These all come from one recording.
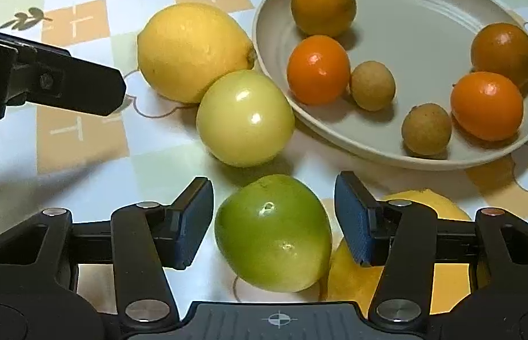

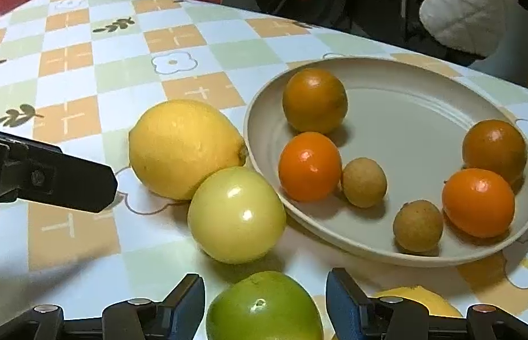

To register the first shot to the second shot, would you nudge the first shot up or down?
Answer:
down
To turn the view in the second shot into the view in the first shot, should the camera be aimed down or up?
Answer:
down
